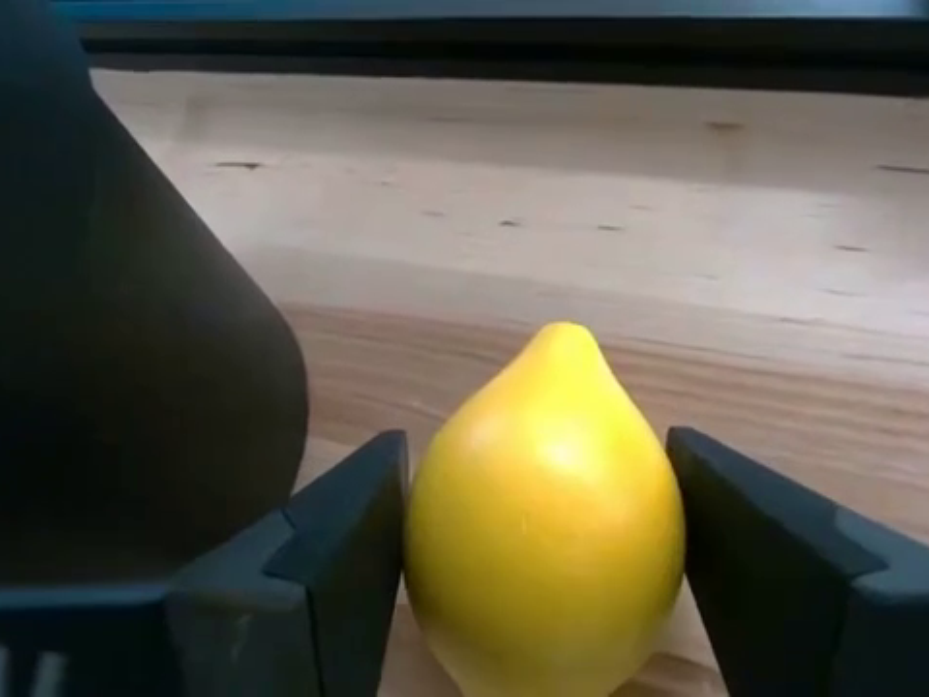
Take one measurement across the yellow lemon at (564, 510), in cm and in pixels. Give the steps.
Physical size ≈ 3.8 cm
Edge pixels: (409, 510), (680, 510)
Apparent size = 680 - 409 = 271 px
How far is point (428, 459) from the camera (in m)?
0.092
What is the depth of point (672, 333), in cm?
12.2
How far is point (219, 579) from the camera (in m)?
0.059
